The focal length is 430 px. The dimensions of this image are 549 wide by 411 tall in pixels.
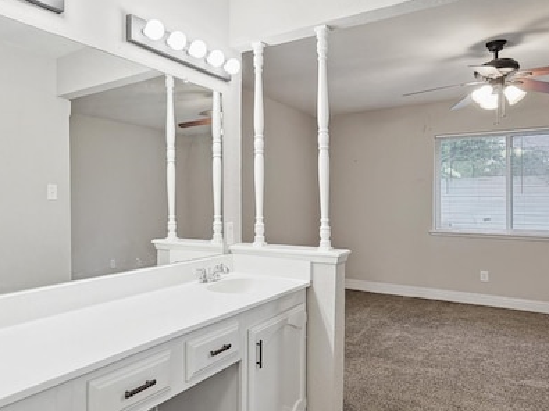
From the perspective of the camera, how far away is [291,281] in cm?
220

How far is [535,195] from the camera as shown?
5023mm

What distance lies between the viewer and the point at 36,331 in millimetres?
1288

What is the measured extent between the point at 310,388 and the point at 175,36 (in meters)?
1.87

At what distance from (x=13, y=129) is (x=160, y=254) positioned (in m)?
0.91

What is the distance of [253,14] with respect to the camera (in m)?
2.46

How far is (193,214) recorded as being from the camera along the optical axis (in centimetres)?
232

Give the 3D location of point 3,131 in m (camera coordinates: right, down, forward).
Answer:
(-0.93, -0.25, 1.36)

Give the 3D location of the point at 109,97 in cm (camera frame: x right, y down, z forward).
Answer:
(-72, -47, 178)

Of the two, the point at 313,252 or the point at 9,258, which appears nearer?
the point at 9,258

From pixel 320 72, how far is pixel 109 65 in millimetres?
1101

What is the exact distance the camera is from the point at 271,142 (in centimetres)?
479

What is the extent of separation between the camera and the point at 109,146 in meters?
1.80

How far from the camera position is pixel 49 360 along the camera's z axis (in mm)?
1046

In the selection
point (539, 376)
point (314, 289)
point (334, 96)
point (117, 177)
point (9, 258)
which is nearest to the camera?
point (9, 258)

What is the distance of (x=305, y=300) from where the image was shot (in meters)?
2.19

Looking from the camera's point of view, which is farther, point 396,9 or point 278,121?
point 278,121

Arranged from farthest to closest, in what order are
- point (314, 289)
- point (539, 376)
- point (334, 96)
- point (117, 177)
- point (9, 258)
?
1. point (334, 96)
2. point (539, 376)
3. point (314, 289)
4. point (117, 177)
5. point (9, 258)

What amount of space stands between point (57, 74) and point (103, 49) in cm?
26

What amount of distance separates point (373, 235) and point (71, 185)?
4.60 meters

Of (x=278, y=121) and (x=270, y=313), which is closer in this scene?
(x=270, y=313)

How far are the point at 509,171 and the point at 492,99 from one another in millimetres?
1894

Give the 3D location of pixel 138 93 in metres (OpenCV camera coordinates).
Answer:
(-0.64, -0.53, 1.95)
